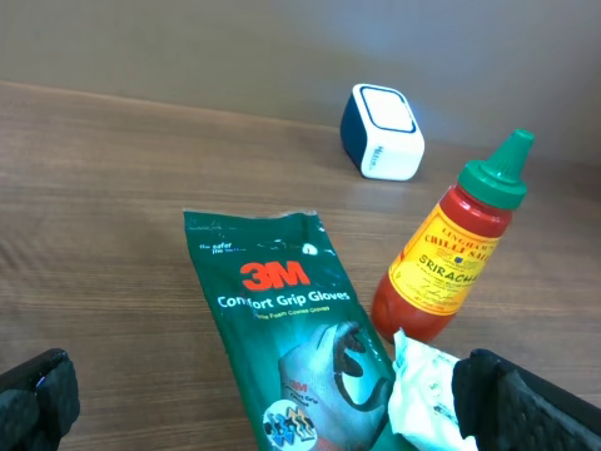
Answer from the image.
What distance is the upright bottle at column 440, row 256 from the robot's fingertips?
Distance is 0.231 metres.

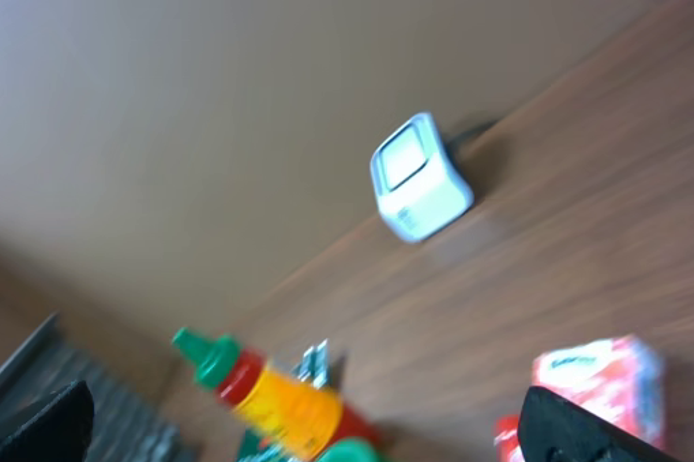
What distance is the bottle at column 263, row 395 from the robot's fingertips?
Distance is 0.242 metres.

